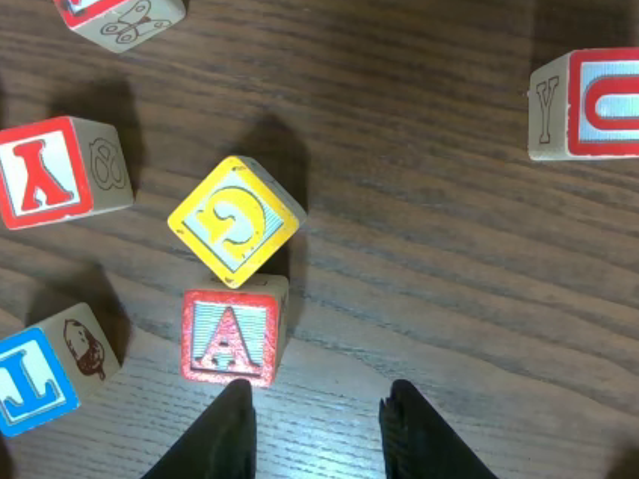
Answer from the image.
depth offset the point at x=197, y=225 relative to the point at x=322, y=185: -27mm
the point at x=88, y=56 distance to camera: 173mm
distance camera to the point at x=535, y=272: 175mm
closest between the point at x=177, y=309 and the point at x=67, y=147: the point at x=67, y=147
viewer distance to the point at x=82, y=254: 183mm
